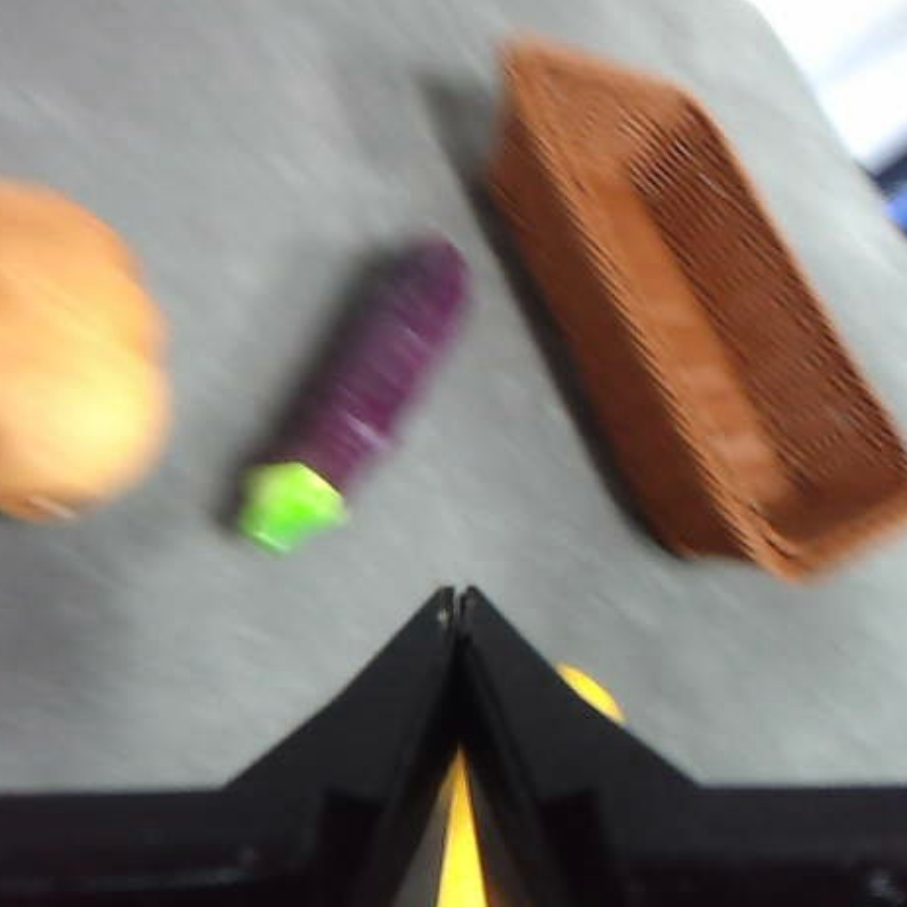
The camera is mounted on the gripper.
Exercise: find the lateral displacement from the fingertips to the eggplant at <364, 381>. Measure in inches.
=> Left: 1.3 in.
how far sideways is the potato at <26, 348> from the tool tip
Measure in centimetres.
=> Left: 10.9 cm.
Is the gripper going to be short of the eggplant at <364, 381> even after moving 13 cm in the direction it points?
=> Yes.
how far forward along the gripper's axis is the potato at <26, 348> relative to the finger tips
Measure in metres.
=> 0.106 m.
